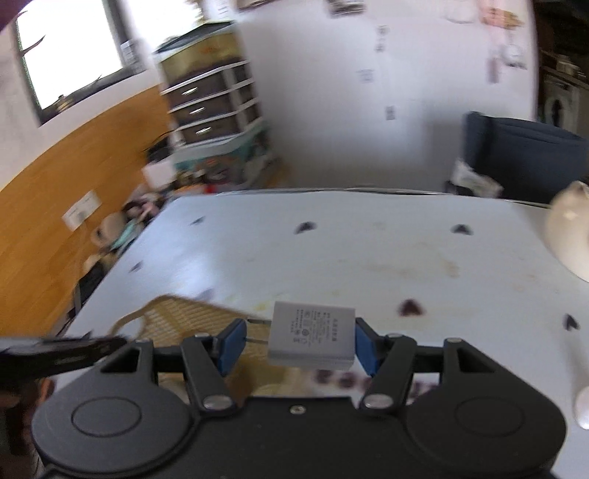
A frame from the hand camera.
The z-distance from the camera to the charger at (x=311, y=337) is 122mm.
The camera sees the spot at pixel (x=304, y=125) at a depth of 1080mm.
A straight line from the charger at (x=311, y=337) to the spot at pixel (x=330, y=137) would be 1113mm long.
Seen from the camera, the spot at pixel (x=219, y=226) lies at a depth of 521mm.
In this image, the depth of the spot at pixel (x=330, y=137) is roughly 1088mm.
